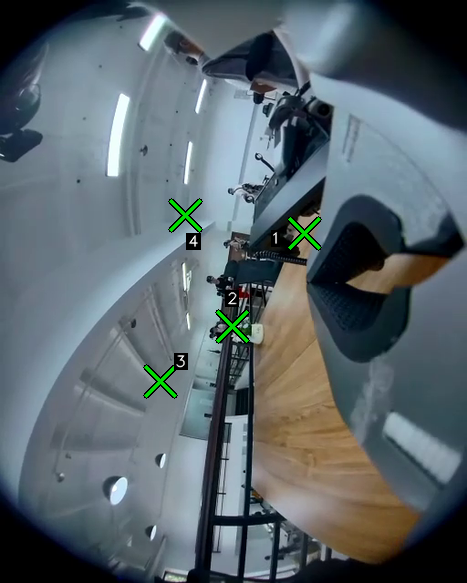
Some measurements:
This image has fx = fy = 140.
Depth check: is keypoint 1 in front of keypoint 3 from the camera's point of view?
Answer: Yes
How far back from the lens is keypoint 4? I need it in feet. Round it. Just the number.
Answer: 15
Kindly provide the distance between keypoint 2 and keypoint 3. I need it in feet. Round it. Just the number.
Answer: 20
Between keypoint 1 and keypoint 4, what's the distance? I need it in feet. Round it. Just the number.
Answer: 18
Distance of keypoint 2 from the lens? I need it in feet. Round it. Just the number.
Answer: 4
